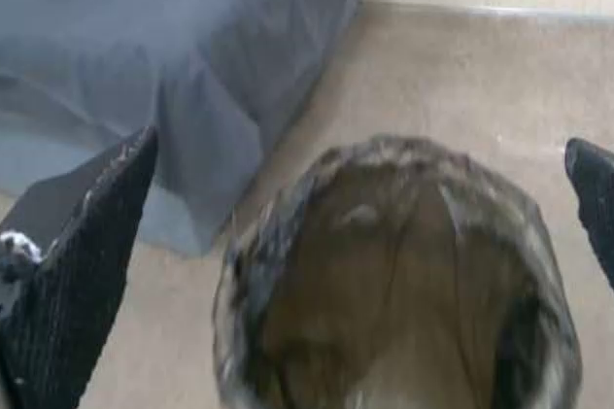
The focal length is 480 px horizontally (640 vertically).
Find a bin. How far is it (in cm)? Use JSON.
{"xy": [250, 277], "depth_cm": 37.5}
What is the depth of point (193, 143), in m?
0.625
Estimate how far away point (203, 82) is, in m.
0.606
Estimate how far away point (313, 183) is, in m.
0.423
